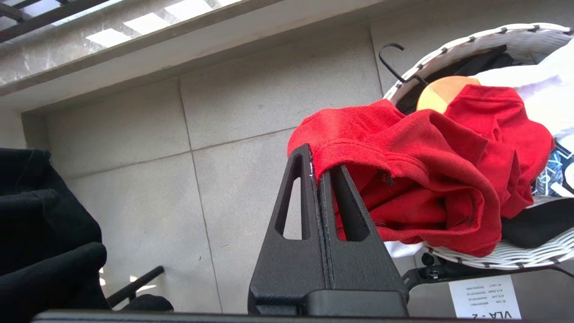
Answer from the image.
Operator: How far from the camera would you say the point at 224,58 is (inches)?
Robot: 34.3 in from the camera.
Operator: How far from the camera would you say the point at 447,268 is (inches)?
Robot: 22.2 in from the camera.
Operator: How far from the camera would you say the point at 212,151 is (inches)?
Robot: 36.6 in from the camera.
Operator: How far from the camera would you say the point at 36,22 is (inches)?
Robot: 26.2 in from the camera.
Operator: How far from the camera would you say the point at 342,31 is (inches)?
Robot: 32.1 in from the camera.
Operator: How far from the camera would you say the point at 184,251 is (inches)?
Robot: 38.4 in from the camera.
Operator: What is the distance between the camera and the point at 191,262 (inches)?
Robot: I'd estimate 38.2 in.
